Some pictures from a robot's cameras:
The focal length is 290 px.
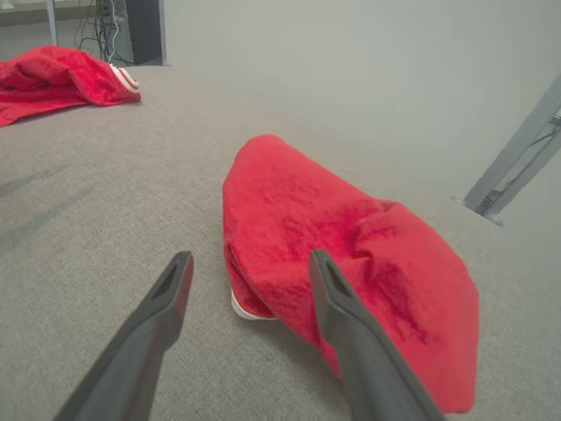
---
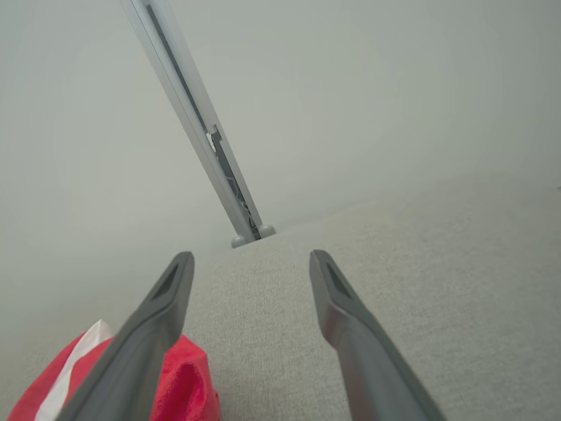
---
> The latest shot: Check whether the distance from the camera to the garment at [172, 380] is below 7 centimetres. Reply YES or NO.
NO
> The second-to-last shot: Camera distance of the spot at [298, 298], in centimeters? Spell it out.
Fourteen centimetres
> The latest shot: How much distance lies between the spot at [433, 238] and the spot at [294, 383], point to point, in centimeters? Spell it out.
Nineteen centimetres
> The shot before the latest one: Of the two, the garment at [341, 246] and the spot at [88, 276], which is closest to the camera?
The garment at [341, 246]
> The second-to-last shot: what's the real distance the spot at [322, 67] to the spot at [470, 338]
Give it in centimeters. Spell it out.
Sixty-seven centimetres
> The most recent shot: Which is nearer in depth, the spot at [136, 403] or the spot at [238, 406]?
The spot at [136, 403]
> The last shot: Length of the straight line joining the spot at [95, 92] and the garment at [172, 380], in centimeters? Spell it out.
Sixty-three centimetres
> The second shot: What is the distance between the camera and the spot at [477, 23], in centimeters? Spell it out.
Fifty-nine centimetres
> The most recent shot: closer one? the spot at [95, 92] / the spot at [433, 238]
The spot at [433, 238]
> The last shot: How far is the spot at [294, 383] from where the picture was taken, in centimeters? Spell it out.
Nineteen centimetres
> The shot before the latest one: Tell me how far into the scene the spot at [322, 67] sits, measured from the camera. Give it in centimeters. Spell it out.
Sixty-nine centimetres
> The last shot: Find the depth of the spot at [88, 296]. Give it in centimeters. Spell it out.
Seventy-three centimetres
